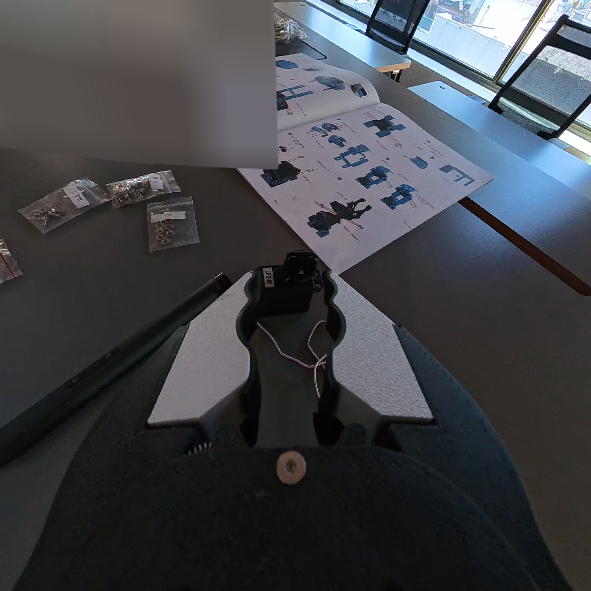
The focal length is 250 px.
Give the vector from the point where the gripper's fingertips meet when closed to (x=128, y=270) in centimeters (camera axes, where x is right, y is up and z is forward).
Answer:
(-13.0, 0.7, 4.3)

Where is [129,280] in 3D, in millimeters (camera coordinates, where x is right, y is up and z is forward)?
(-128, 12, 191)

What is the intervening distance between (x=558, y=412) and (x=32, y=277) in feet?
1.295

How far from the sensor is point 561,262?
25.7 centimetres

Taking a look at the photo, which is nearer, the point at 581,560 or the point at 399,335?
the point at 399,335

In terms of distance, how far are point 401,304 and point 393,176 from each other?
7.11 inches

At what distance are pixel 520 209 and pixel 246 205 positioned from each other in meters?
0.322

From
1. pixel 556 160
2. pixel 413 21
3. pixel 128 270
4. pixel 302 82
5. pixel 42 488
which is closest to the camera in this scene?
pixel 42 488

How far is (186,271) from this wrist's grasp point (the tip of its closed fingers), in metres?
0.100

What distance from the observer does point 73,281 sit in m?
0.185

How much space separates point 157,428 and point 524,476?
0.214 metres

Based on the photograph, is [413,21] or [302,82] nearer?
[302,82]

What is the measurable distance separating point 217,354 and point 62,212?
0.240 m

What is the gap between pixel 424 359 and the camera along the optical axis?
7.9cm

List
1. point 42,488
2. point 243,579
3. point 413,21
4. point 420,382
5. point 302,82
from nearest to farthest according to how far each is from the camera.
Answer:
point 243,579
point 420,382
point 42,488
point 302,82
point 413,21

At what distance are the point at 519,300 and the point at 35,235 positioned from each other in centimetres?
41.9

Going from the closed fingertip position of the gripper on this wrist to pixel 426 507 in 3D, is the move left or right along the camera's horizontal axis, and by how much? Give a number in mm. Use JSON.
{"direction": "right", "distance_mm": 25}

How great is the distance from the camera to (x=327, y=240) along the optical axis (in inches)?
9.27

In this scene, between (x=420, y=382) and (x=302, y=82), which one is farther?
(x=302, y=82)

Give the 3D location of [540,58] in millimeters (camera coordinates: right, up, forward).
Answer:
(1440, 1393, 1458)

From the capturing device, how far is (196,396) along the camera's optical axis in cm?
6.8

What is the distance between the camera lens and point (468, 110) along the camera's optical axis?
4.511ft

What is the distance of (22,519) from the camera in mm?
120

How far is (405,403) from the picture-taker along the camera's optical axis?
67mm

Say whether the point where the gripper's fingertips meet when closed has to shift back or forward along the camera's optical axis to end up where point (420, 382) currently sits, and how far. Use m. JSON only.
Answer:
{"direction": "back", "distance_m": 0.081}

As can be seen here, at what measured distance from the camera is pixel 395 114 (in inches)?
14.70

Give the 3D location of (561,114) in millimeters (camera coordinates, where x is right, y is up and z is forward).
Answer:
(1557, 1058, 1451)
